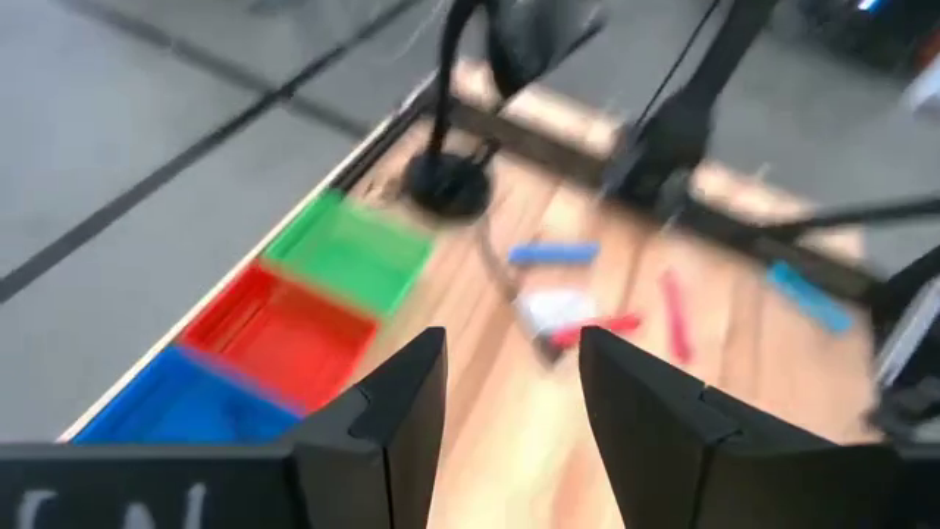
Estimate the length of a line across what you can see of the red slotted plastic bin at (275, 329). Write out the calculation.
Actual size ~ 14.8 cm
Edge pixels: (217, 298), (350, 371)
Size in pixels = sqrt((350 - 217)**2 + (371 - 298)**2) = 152 px
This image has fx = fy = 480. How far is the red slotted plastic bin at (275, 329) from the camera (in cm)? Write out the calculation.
Depth = focal length * actual size / size in pixels = 480 * 14.8 / 152 = 46.7 cm
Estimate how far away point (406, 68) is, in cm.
232.4
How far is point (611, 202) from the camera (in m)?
0.715
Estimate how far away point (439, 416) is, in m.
0.090
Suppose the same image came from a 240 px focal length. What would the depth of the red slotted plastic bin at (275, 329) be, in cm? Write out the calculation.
Depth = focal length * actual size / size in pixels = 240 * 14.8 / 152 = 23.4 cm
